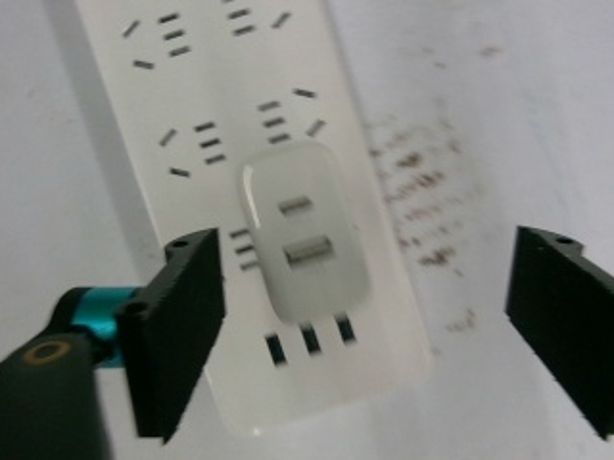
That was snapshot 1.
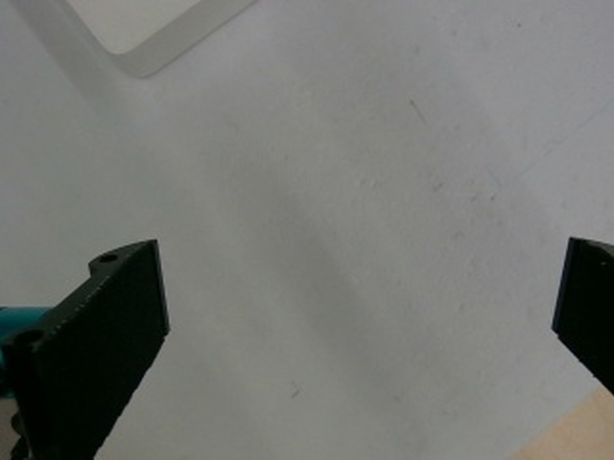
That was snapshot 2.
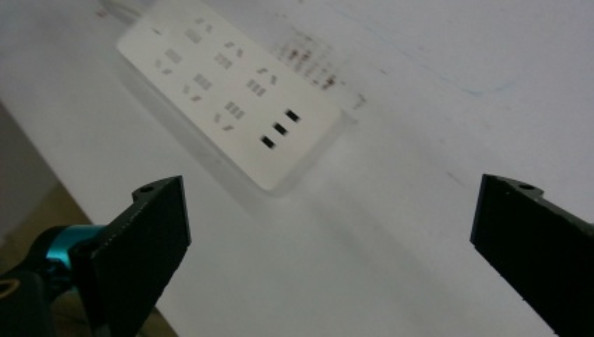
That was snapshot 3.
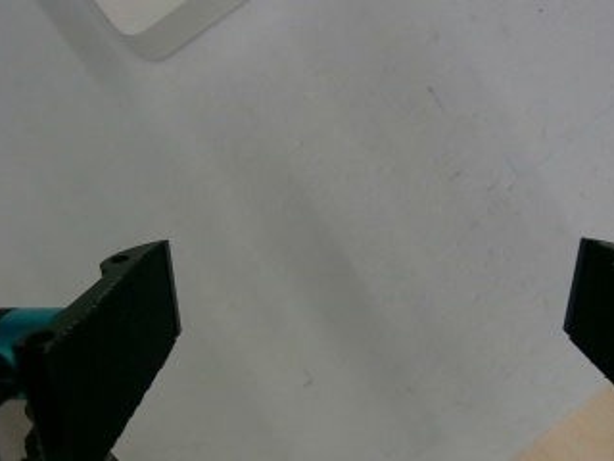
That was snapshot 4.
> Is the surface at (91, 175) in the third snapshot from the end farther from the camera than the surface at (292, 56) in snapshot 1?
yes
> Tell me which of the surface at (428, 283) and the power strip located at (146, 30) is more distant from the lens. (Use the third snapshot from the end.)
surface at (428, 283)
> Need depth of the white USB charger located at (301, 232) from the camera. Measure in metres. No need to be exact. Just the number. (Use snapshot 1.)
0.16
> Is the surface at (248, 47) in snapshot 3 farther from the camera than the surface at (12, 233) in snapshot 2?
yes
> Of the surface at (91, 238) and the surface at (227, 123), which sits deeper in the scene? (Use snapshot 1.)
surface at (91, 238)
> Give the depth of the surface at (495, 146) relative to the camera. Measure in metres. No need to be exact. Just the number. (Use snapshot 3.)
0.23
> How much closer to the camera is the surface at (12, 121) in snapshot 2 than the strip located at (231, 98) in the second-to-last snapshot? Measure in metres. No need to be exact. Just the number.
0.05
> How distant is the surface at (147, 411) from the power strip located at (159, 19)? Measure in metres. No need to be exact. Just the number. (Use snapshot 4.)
0.18
